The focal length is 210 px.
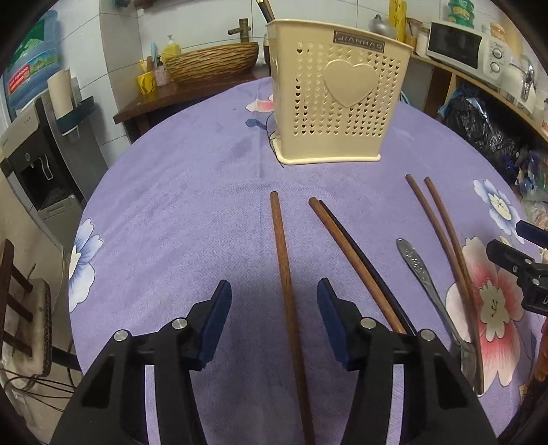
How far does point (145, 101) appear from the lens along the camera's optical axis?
0.562 metres

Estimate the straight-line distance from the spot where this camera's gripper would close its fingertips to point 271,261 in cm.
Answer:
2.3

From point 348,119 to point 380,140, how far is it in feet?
0.187

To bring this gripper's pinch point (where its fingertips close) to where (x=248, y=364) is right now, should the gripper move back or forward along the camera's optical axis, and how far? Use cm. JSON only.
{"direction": "back", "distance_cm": 2.5}

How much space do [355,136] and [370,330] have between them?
0.203 metres

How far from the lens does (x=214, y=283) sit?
0.453ft

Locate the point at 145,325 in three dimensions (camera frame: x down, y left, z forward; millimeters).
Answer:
(67, 91, 116)

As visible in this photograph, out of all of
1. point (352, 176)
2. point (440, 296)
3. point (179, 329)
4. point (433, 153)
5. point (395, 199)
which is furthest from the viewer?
point (433, 153)

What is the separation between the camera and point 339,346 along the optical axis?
0.237ft

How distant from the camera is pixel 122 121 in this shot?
54.9cm

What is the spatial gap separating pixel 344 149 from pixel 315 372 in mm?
218

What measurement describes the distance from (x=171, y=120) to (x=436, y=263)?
462 millimetres

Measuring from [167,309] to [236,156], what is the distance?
0.592ft

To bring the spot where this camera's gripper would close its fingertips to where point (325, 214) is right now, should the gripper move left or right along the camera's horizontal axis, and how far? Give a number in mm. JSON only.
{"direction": "right", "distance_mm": 42}

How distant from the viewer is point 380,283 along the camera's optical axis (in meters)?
0.134

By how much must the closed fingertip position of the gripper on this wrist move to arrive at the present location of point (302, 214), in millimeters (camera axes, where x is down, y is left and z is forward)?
(-48, -24, 47)

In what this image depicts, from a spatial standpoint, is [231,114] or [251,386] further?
[231,114]

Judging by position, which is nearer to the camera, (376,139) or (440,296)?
(440,296)

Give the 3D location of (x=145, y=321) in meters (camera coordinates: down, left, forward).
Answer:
(0.064, 0.091, 0.117)

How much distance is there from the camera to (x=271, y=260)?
0.150 metres

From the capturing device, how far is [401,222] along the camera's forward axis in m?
0.172

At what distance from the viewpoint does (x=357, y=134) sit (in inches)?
7.96

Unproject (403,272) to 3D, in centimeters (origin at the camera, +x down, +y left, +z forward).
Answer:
(3.4, -10.1, 14.0)

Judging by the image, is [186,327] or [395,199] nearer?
[186,327]

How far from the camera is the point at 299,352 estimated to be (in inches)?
4.33

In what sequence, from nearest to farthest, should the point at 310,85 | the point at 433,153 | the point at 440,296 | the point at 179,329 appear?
the point at 179,329, the point at 440,296, the point at 310,85, the point at 433,153

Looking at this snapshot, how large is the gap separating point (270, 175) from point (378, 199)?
11.3cm
